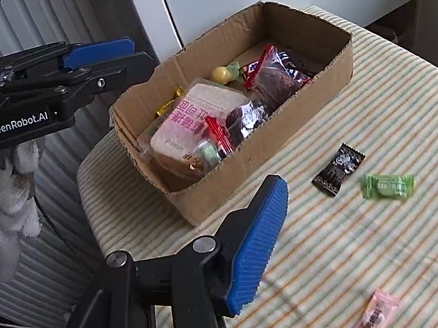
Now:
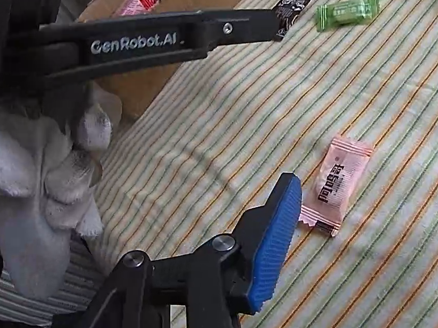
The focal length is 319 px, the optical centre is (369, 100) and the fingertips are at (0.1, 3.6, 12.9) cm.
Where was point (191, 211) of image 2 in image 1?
[262, 320]
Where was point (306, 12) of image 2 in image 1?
[354, 174]
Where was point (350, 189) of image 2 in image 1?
[384, 324]
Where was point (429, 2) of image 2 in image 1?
out of view
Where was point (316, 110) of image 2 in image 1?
[362, 267]
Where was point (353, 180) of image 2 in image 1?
[386, 320]
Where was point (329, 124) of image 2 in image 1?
[371, 279]
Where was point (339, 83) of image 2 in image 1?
[378, 249]
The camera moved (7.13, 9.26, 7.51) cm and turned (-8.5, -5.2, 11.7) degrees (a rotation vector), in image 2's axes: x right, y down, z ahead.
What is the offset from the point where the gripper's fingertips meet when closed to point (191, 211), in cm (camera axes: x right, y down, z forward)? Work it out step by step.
Same point in image 1: (262, 320)
Lens distortion: too large to triangulate
Depth by eye ~ 15.5 cm
Right of the camera ~ -10.3 cm
Down from the camera ~ 6.4 cm
Offset = (right, down, depth) - fingertips = (-10.3, 6.4, 15.5) - (0.1, 3.6, 12.9) = (-10.4, 2.8, 2.6) cm
Would closing now pinch that exact spot? no
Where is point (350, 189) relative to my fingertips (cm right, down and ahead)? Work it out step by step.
Same point in image 1: (384, 324)
Lens distortion: too large to triangulate
Depth by eye ~ 14.6 cm
Right of the camera = (x - centre x) * depth / focal length = (350 - 369) * 14.6 / 319 = -0.9 cm
Down from the camera = (y - centre y) * depth / focal length = (189 - 100) * 14.6 / 319 = 4.1 cm
Offset = (right, down, depth) - fingertips = (-0.9, 4.1, 14.6) - (0.1, 3.6, 12.9) = (-1.0, 0.5, 1.7) cm
Would closing now pinch that exact spot? maybe
